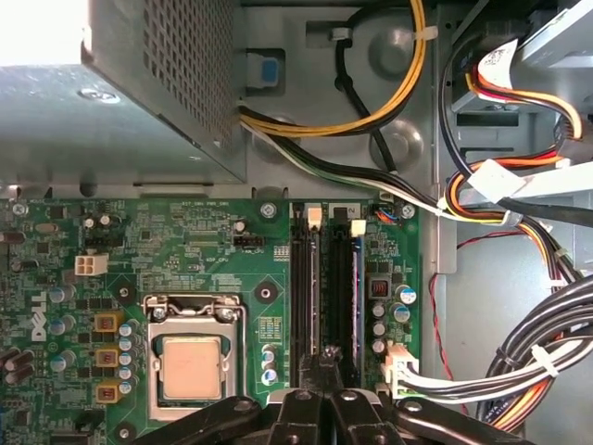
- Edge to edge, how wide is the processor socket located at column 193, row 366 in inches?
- 1.2 in
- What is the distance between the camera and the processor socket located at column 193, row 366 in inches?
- 7.3 in
